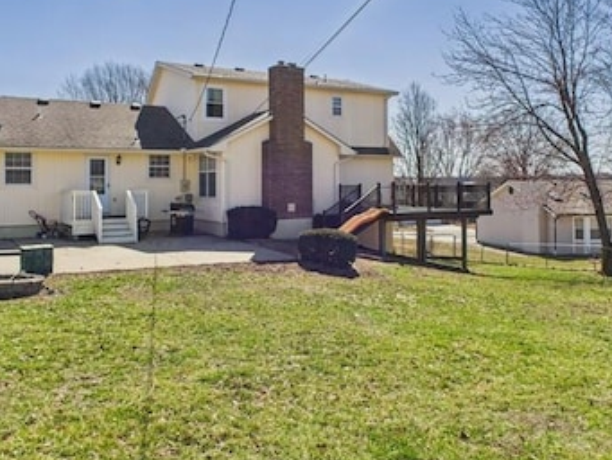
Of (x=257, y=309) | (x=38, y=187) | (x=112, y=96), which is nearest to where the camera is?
(x=257, y=309)

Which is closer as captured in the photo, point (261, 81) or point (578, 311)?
point (578, 311)

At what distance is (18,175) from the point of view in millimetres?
16136

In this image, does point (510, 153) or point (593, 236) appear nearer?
point (510, 153)

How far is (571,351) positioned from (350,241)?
587 cm

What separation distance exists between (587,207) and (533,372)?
2848 cm

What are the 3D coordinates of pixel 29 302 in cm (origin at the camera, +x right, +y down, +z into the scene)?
(-408, 107, 780)

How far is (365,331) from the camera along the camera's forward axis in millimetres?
7482

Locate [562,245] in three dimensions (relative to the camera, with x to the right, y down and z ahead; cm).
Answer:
(1422, 85, 3083)

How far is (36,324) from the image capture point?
679 cm

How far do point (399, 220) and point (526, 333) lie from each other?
8.50 meters

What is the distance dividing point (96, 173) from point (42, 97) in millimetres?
5140

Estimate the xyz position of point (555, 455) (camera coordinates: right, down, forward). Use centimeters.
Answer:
(194, 176, 431)

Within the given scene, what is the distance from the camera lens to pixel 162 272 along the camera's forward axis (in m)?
10.6

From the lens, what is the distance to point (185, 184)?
61.5 feet

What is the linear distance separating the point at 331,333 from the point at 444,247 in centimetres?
2119

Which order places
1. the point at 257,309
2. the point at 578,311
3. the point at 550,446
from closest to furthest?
the point at 550,446, the point at 257,309, the point at 578,311

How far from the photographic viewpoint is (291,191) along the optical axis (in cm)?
1724

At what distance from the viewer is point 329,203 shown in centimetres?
1848

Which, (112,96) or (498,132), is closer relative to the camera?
(498,132)

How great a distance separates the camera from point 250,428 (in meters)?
4.46

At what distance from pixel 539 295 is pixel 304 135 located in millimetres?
8986

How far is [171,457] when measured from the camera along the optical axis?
13.0ft
